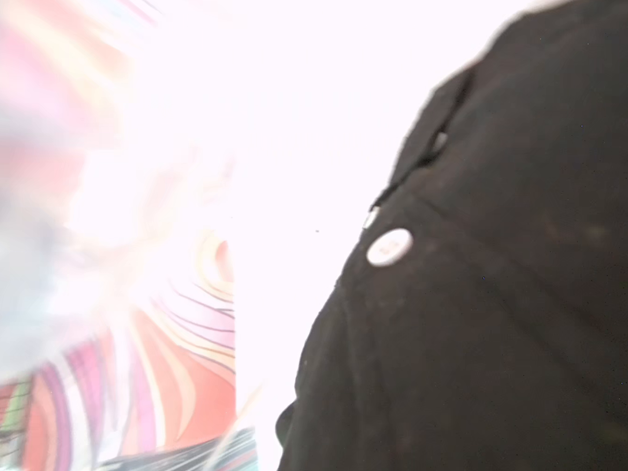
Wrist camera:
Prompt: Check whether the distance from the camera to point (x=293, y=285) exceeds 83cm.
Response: No.

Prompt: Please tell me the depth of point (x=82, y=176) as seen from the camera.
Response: Roughly 57.0cm.

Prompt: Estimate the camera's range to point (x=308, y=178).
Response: Roughly 39.7cm.

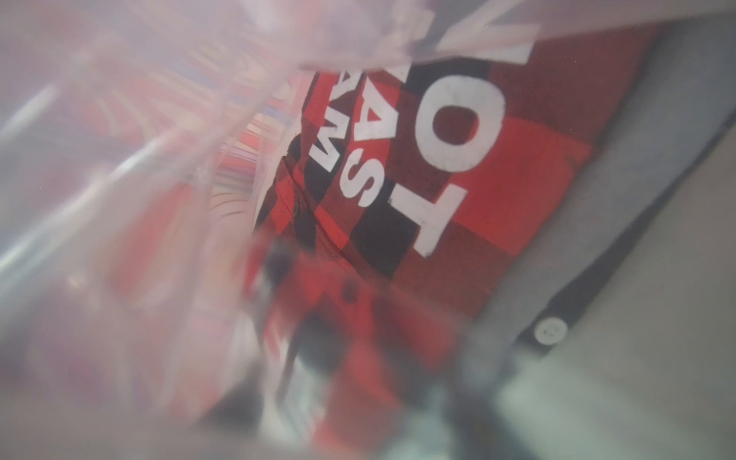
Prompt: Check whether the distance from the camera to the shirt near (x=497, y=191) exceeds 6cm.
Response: Yes.

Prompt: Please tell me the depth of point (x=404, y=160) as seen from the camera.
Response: Roughly 13.2cm.

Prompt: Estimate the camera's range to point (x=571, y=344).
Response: Roughly 9.8cm.

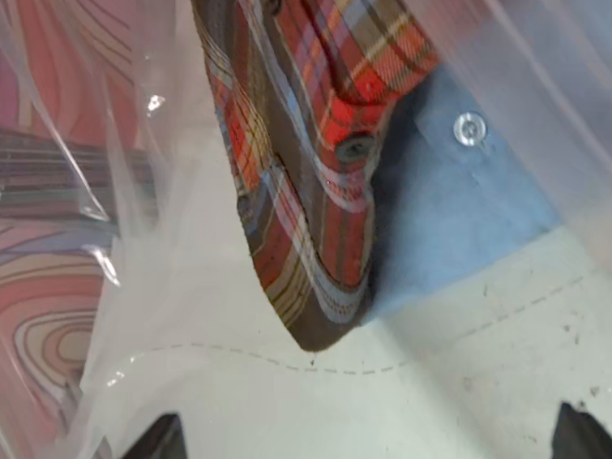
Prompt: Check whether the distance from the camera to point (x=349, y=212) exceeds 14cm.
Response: Yes.

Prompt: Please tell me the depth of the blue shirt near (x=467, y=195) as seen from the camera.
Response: Roughly 20.6cm.

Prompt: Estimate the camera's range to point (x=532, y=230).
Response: Roughly 19.8cm.

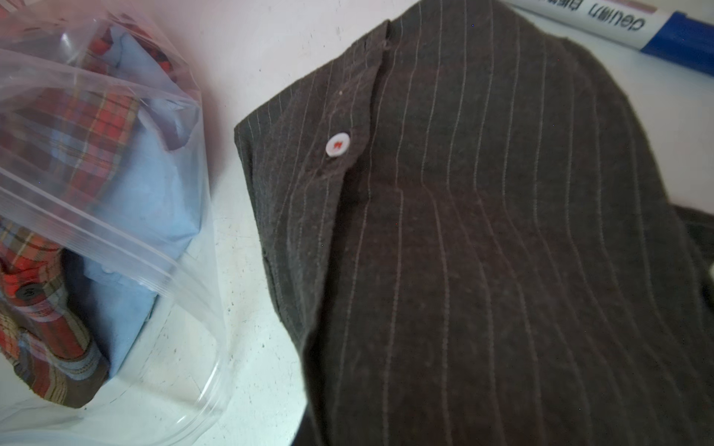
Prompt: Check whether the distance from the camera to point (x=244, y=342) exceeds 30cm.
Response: No.

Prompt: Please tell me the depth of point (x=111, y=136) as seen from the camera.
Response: Roughly 20.7cm.

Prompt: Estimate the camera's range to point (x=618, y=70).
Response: Roughly 14.0cm.

